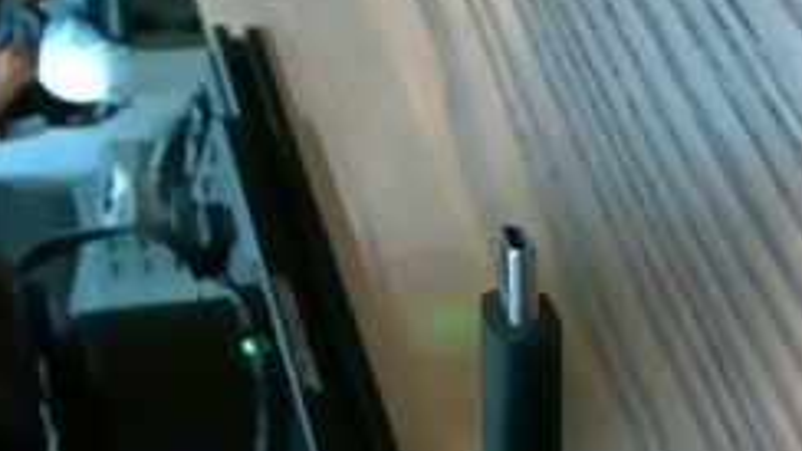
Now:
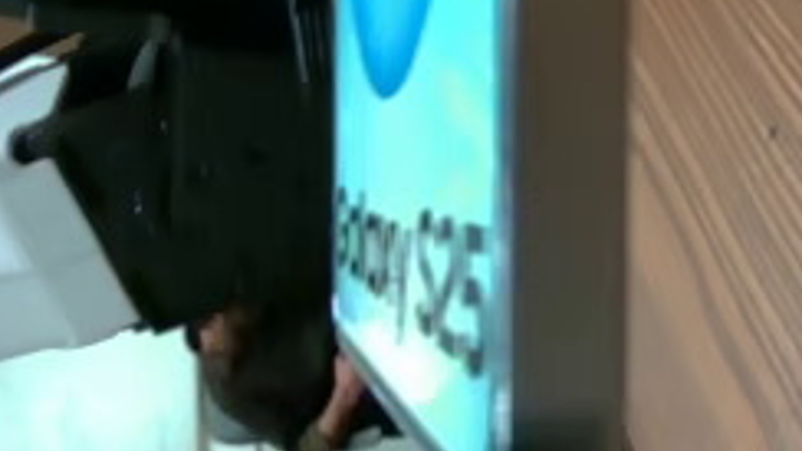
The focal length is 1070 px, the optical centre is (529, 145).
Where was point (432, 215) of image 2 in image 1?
moved
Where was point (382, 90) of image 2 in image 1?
moved
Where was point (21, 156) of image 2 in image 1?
moved
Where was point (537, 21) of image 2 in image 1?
moved
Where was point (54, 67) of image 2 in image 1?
out of view
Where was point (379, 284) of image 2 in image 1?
moved
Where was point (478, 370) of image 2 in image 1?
moved
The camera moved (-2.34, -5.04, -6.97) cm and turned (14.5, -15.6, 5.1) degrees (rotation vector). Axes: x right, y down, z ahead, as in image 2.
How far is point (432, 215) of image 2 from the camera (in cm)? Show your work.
Match in image 1: it moved, so can't triangulate
Depth by eye ≈ 7.3 cm
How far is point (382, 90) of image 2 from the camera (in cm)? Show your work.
Match in image 1: it moved, so can't triangulate
Depth by eye ≈ 9.2 cm
